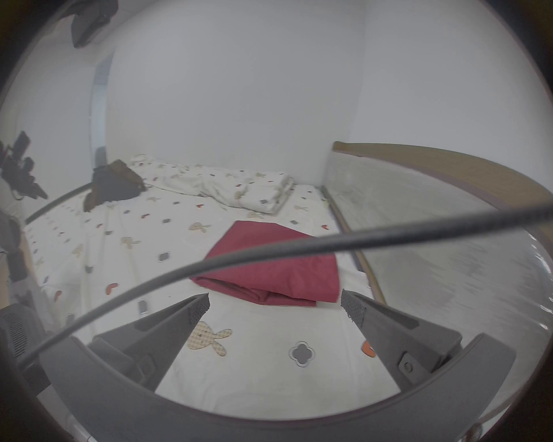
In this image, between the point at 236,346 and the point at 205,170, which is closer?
the point at 236,346

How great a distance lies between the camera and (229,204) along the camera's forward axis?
0.725m

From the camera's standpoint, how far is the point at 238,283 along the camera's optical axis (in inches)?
11.94

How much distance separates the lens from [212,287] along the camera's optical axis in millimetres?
319

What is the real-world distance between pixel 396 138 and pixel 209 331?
932mm

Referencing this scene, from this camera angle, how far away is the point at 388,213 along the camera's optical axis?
373mm

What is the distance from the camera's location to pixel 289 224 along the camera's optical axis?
0.650 m

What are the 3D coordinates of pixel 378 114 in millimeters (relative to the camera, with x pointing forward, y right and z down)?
(654, 603, -632)

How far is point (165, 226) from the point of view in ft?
1.672

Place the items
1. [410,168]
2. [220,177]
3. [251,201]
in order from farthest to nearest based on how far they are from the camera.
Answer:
[220,177]
[251,201]
[410,168]

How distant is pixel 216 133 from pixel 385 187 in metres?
1.336

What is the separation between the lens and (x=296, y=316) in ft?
0.962

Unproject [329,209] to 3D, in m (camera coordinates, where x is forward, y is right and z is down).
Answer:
(0.879, 0.323, -0.072)

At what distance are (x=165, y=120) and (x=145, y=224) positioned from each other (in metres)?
1.308

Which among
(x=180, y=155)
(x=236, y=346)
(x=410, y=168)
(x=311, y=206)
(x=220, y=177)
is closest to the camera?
(x=236, y=346)

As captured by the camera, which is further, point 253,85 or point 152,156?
point 152,156

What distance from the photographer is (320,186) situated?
4.280 ft

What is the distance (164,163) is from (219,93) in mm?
812

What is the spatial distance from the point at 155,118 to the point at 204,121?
0.631m

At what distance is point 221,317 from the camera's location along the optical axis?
0.267 m

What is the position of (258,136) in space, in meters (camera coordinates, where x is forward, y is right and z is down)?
(1.150, -0.151, -0.714)

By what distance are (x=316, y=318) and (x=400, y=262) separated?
0.237 m
